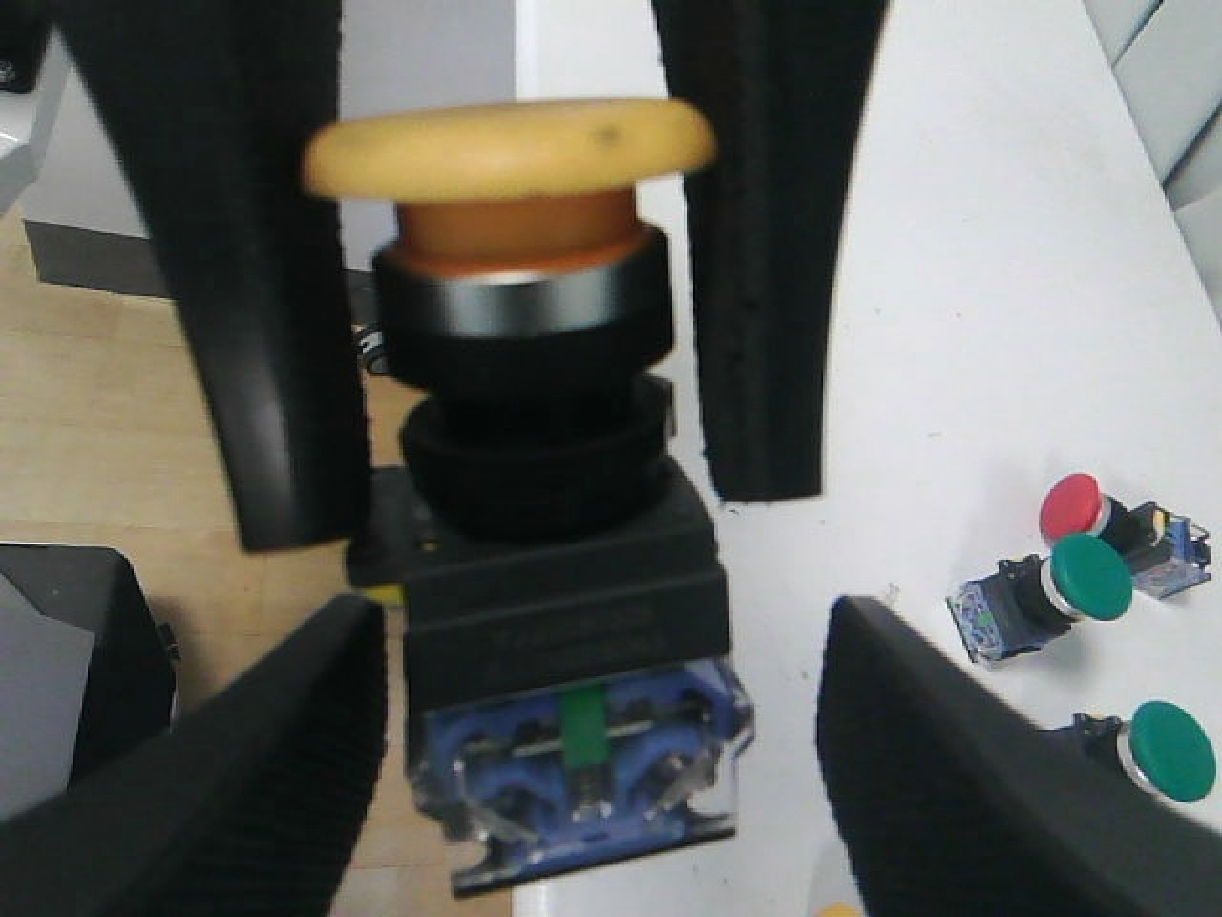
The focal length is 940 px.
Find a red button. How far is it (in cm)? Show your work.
Pixel: (1072, 507)
Edges: (1040, 516), (1102, 495)
Size in the image = √((1102 − 1040)² + (516 − 495)²) = 65 px
Physical size ≈ 3.1 cm
Depth = focal length × physical size / size in the image = 940 × 3.1 / 65 = 44.8 cm
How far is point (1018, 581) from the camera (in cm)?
42.5
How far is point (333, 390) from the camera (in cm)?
9.1
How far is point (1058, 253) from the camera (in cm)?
58.2
